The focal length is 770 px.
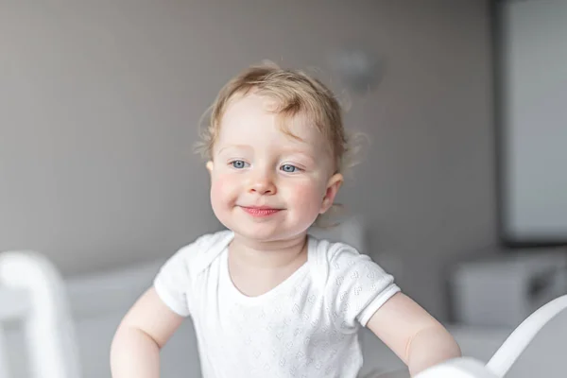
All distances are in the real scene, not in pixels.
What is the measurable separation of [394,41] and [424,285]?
42.3 inches

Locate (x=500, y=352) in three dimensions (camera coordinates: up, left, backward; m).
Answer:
(-0.14, -0.19, -0.67)

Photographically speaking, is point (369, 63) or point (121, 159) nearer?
point (121, 159)

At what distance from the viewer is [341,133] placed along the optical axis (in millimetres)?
1037

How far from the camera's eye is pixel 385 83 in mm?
3102

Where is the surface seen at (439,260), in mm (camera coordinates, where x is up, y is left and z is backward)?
(-323, -709, -3498)

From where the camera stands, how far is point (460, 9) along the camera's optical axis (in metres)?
3.62

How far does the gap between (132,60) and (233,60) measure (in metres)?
0.42

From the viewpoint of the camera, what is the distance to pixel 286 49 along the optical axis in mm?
2598

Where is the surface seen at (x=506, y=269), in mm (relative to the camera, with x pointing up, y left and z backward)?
(-345, -951, -3299)

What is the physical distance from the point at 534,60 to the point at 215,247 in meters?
2.98

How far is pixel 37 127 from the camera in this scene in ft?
5.86

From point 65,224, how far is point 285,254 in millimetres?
1006

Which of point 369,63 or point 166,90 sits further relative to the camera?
point 369,63

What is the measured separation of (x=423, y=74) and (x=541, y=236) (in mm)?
1058

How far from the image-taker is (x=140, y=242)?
2.06 meters

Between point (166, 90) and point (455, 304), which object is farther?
point (455, 304)

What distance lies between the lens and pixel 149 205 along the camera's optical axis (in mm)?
2096

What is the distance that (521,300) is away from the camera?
3270 mm

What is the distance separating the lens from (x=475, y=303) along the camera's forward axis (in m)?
3.42

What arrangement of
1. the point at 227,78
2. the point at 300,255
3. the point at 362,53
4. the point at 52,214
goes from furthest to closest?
the point at 362,53 > the point at 227,78 > the point at 52,214 > the point at 300,255

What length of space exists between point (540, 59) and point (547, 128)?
1.08 ft

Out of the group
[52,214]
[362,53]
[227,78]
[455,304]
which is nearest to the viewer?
[52,214]
